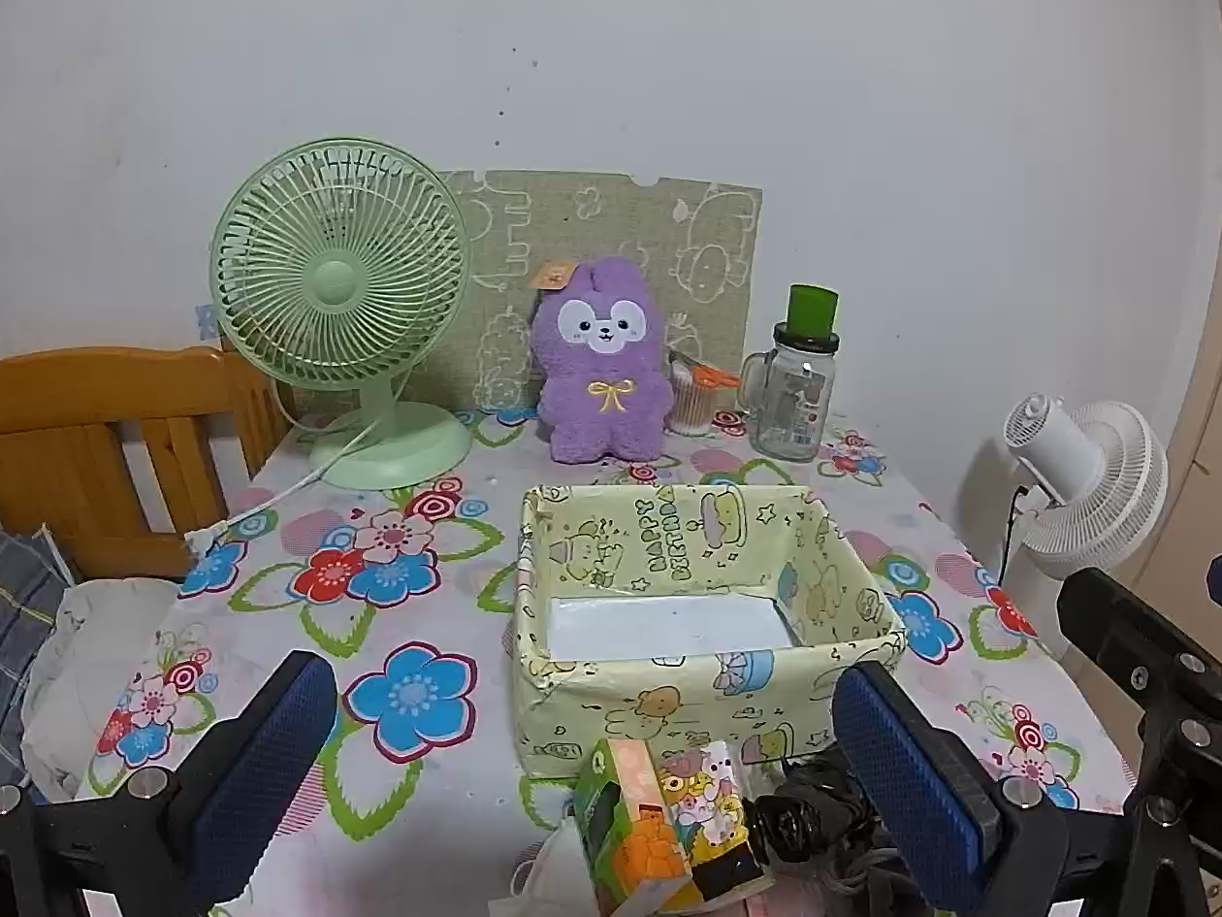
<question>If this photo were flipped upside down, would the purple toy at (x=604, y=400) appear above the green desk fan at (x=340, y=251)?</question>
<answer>yes</answer>
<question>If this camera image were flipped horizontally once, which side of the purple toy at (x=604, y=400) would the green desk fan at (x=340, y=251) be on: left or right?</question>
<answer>right</answer>
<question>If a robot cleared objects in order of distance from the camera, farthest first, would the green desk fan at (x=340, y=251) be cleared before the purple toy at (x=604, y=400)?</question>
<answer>no</answer>
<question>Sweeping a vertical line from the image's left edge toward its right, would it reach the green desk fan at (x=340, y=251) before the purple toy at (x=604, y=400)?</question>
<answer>yes</answer>
